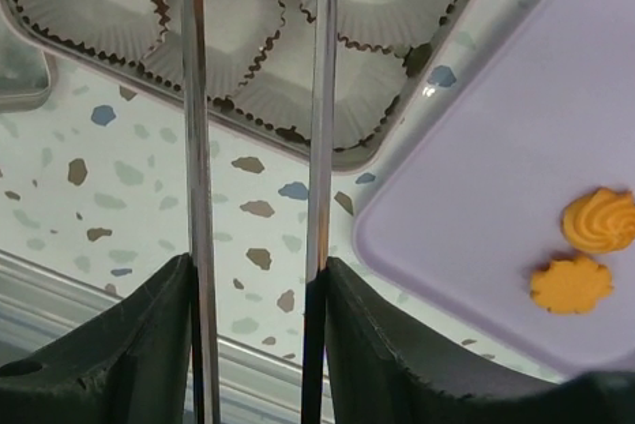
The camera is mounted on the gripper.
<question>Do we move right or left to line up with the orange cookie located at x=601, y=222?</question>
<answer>It's right for the orange cookie located at x=601, y=222.</answer>
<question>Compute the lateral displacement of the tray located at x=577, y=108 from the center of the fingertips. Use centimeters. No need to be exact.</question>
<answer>16 cm right or so.</answer>
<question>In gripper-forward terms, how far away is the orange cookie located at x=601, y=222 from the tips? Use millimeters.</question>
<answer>It's 98 mm.</answer>
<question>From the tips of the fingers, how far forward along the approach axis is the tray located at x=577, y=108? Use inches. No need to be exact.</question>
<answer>5 in more.</answer>
